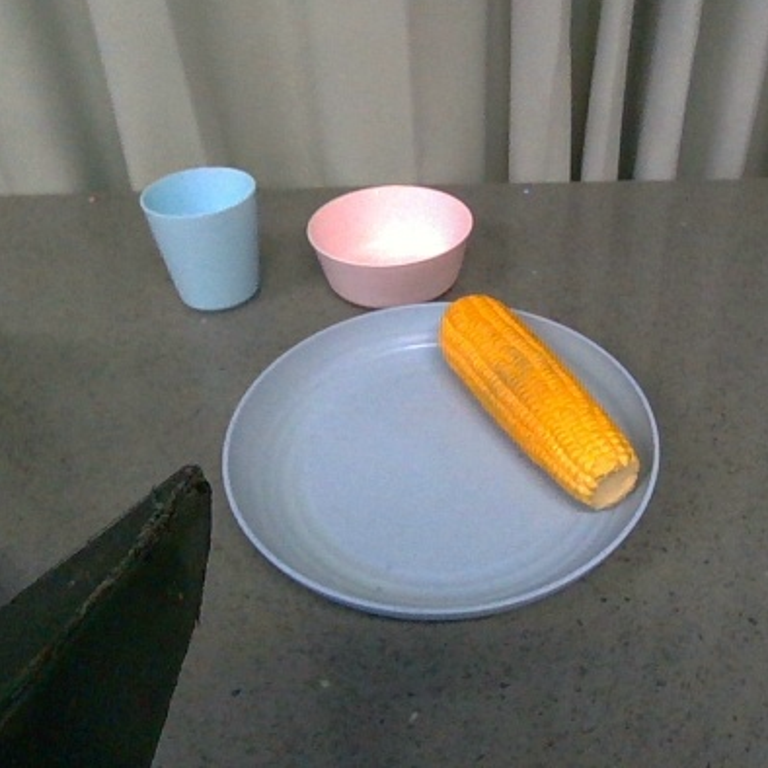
Is the corn near <538, 398> to your left, gripper-wise?
no
What is the projected distance from the fingertips to the corn near <538, 398> along the approach direction? A rough figure will do. Use a full sentence.
In the gripper's forward direction, the gap from the tips to the corn near <538, 398> measures 25 cm.
